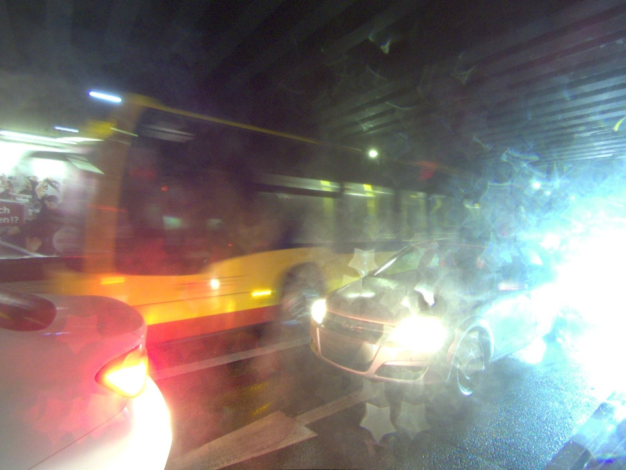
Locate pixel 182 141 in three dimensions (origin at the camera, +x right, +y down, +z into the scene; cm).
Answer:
(-147, -101, 440)

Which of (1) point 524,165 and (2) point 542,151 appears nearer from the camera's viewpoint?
(2) point 542,151

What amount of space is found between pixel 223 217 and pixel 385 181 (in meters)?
3.16

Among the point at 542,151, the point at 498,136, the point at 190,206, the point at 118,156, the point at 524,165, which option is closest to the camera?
the point at 118,156

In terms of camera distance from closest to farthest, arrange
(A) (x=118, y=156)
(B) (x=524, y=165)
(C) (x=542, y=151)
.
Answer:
(A) (x=118, y=156), (C) (x=542, y=151), (B) (x=524, y=165)

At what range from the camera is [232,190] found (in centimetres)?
508

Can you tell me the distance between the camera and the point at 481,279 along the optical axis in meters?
4.04

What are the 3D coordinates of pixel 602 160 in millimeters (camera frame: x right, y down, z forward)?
(15414, -3813, 20434)

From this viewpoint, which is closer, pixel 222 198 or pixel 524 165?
pixel 222 198

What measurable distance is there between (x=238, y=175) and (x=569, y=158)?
71.1 ft

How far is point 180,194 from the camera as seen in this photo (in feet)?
14.4

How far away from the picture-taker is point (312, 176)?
18.9ft

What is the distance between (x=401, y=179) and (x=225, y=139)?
3661 millimetres

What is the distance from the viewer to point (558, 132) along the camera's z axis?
15.5 m

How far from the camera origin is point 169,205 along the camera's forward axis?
431cm

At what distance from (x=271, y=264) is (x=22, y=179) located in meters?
7.13

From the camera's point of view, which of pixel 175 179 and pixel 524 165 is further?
pixel 524 165

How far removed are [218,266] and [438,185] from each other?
5.49 metres

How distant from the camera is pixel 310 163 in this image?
18.9 feet

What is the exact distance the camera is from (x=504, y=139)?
16117 millimetres

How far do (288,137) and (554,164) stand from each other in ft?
72.1

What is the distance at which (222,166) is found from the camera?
187 inches

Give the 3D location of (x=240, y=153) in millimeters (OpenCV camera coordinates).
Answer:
(-917, -987, 4915)
